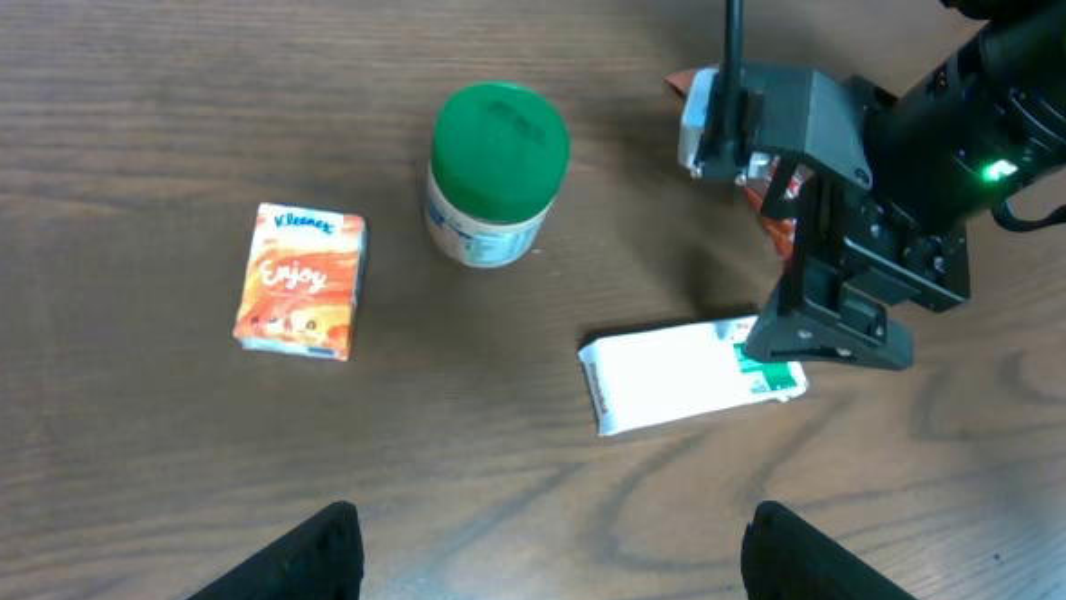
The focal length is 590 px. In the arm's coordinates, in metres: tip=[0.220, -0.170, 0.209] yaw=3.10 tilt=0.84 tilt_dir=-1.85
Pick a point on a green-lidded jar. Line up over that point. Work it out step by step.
Green-lidded jar: pixel (499, 159)
Where the gripper would land: (434, 536)
Offset right in the picture ≈ 0.010 m
Offset up in the picture ≈ 0.166 m
Picture right, in the arm's axes = (cos(yaw), sin(yaw)) = (cos(3.10), sin(3.10)) = (-0.999, 0.042)
Picture up, in the arm's axes = (-sin(yaw), cos(yaw)) = (-0.042, -0.999)
Move = offset right · picture right + offset up · picture up = 0.010 · (-0.999, 0.042) + 0.166 · (-0.042, -0.999) = (-0.017, -0.165) m
New position = tip + move = (0.220, -0.170) + (-0.017, -0.165) = (0.203, -0.335) m
Length of the move = √((-0.017)² + (-0.165)²) = 0.166 m
Lined up already (within 0.02 m)? 0.166 ≥ 0.02, so no
